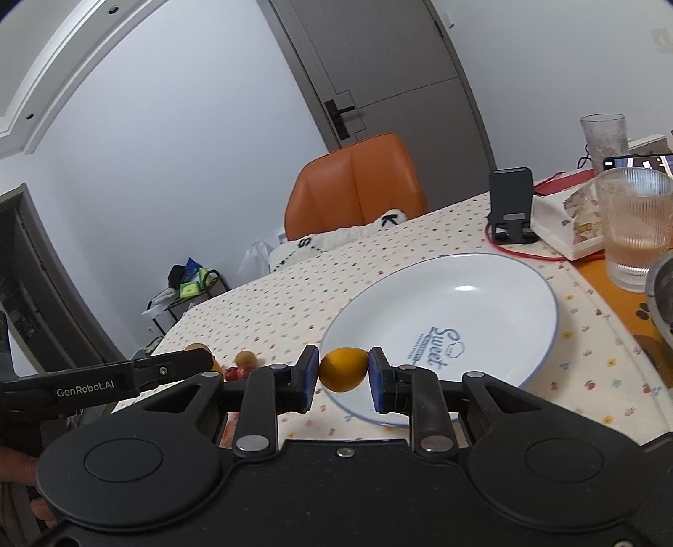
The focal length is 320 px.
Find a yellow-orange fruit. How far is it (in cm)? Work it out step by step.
Location: (343, 368)
Opposite edges: (343, 347), (343, 392)
Apparent size = 392 − 347 = 45 px
True size ≈ 1.9 cm
Distance = focal length × true size ÷ apparent size = 320 × 1.9 ÷ 45 = 13.5 cm
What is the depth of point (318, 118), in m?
1.560
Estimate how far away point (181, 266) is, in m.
1.921
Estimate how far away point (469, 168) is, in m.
1.640
